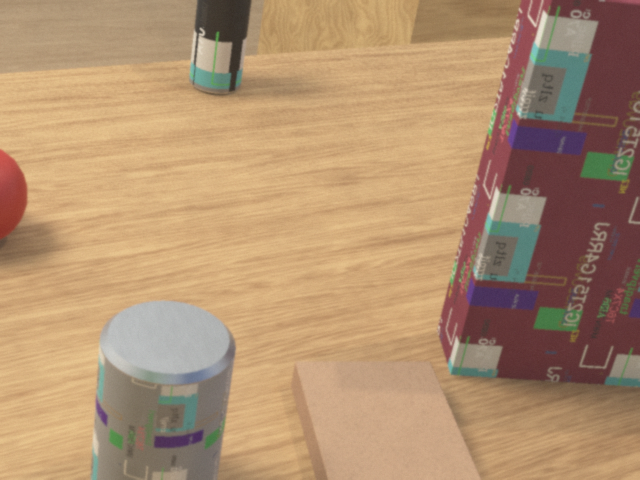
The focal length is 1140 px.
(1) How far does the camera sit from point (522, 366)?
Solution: 32 in.
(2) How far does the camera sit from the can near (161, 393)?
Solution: 23 in.
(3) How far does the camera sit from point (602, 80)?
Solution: 28 in.
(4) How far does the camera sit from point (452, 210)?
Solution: 40 in.
